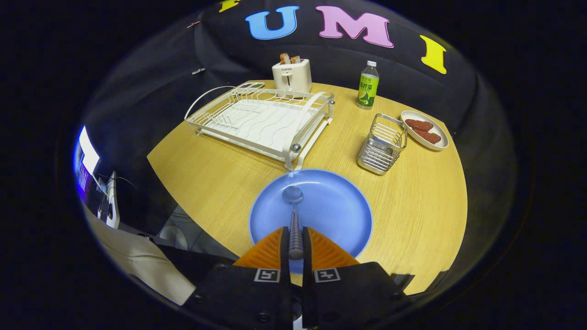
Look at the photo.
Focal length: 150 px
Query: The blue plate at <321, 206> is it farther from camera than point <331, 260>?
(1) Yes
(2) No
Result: 1
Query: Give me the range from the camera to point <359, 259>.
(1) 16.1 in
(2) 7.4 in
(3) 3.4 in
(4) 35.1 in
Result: 2
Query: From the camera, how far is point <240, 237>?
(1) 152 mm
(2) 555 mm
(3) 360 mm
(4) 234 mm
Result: 4
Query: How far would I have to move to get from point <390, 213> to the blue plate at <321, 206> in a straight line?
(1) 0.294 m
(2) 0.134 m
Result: 2
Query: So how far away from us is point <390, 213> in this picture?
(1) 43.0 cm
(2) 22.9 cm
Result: 2
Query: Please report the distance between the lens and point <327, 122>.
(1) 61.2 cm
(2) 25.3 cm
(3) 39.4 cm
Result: 3
